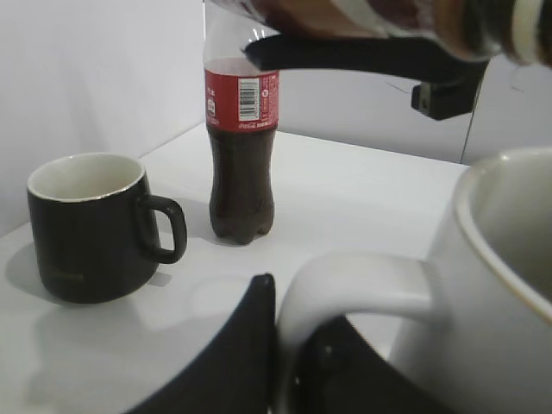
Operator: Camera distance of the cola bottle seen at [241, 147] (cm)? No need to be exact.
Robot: roughly 35 cm
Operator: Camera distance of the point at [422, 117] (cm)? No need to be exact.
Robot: roughly 60 cm
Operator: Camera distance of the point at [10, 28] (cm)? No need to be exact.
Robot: roughly 36 cm
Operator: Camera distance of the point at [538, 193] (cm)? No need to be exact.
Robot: roughly 10 cm
